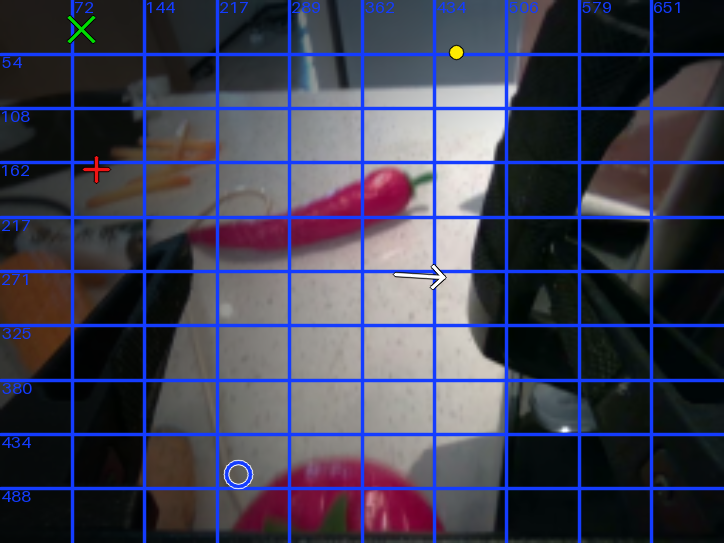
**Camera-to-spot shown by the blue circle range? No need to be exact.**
About 22 centimeters.

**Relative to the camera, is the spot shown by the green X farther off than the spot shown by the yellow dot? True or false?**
True.

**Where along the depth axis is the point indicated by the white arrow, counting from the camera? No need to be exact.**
About 30 centimeters.

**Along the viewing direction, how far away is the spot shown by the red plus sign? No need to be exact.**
About 46 centimeters.

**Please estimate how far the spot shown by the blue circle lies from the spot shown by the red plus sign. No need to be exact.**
About 36 centimeters.

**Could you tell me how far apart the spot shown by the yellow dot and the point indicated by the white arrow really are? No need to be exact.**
About 152 centimeters.

